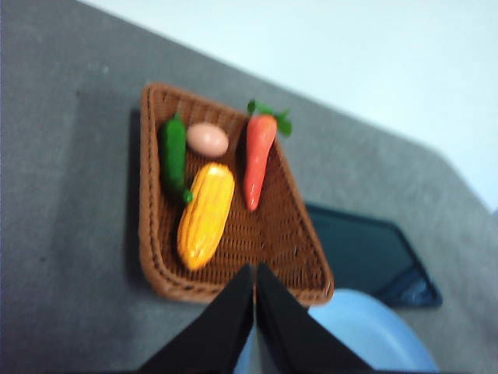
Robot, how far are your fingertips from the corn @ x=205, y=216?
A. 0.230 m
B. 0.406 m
A. 0.230 m
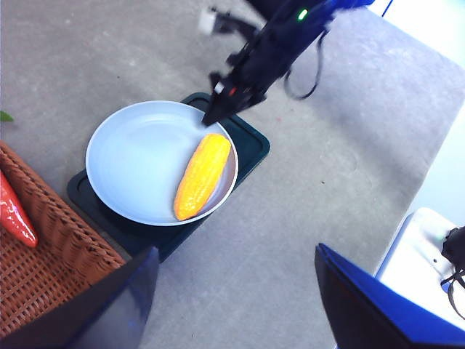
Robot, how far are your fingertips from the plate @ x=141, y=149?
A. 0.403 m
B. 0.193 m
A. 0.403 m
